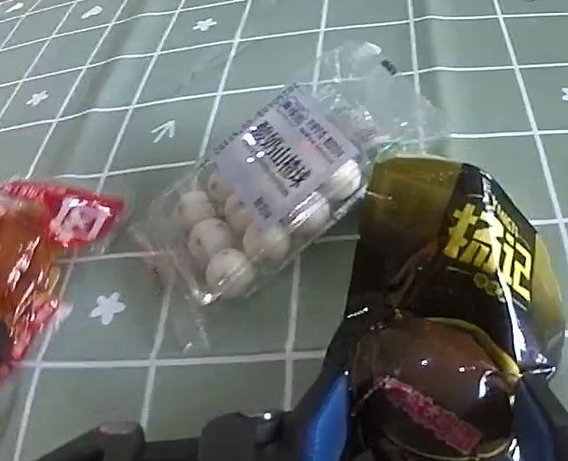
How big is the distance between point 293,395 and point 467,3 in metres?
0.236

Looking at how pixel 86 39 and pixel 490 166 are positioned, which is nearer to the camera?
pixel 490 166

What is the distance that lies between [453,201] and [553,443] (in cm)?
6.4

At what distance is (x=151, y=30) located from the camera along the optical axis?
370 millimetres

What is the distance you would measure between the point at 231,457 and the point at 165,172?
0.663ft

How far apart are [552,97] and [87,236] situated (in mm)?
203

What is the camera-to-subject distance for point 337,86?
0.956ft

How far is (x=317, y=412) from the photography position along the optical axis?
106 millimetres

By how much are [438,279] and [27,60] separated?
345 mm

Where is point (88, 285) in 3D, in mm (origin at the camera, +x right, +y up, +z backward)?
(-76, -20, -241)

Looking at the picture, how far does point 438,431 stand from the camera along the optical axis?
0.407 ft

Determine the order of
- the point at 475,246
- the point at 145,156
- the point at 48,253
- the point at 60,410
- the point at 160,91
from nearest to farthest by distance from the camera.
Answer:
the point at 475,246
the point at 60,410
the point at 48,253
the point at 145,156
the point at 160,91

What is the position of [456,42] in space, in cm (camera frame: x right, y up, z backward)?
(8.2, 9.3, -29.8)

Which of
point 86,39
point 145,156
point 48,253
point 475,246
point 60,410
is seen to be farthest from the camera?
point 86,39

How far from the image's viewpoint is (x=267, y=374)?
0.649 feet

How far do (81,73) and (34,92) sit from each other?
3.1 centimetres

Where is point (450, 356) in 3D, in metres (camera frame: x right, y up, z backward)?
(0.033, -0.026, -0.126)

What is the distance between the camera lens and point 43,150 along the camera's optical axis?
0.310 meters

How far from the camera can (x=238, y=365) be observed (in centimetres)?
20.2

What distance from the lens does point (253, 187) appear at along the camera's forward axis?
0.710 ft

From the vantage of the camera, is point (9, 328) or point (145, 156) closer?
point (9, 328)

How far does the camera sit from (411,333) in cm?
13.2

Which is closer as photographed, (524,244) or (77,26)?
(524,244)
